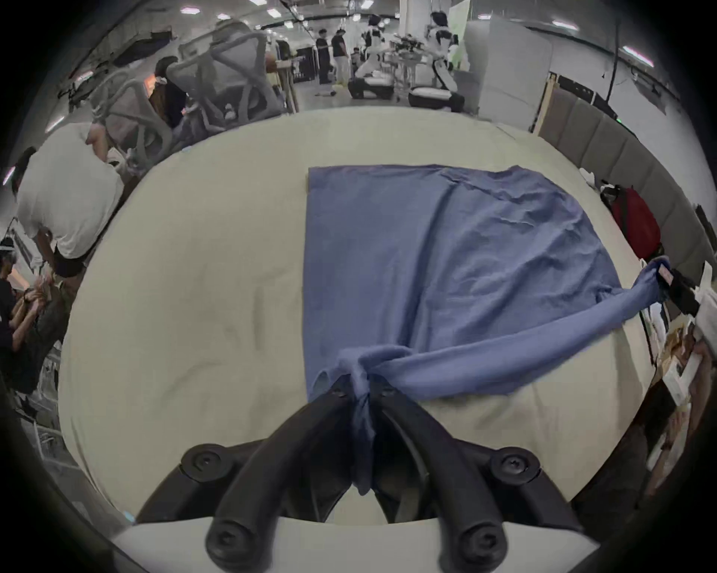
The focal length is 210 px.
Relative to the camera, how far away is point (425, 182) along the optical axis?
12.80 inches

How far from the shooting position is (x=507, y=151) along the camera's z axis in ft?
1.54

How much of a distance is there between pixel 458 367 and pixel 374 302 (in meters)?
0.11

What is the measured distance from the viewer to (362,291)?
0.23 meters

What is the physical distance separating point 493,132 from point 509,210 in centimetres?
58.8

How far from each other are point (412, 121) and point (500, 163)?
31.7 centimetres

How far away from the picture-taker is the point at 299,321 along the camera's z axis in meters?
0.21

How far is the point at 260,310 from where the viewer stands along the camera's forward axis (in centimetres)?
22.0

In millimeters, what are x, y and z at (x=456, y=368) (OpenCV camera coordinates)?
(73, 61, 142)

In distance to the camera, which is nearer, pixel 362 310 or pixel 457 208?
pixel 362 310

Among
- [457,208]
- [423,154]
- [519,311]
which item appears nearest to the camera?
[519,311]

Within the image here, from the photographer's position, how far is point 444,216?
0.927 ft

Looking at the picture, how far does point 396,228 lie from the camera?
26.8 centimetres

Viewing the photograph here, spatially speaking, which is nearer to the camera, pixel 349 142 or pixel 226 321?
pixel 226 321

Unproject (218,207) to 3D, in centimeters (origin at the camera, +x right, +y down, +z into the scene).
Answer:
(-26.3, -14.9, 32.6)

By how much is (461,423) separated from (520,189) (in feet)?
1.39

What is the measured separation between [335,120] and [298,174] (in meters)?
0.37

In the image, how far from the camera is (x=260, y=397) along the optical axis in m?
0.17

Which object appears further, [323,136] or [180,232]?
[323,136]

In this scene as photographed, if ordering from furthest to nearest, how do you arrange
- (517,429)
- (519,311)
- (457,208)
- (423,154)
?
(423,154) → (457,208) → (519,311) → (517,429)

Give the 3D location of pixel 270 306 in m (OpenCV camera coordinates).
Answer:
(-0.098, 0.022, 0.223)

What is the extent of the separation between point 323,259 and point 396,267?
87 millimetres

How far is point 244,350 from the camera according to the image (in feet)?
0.64
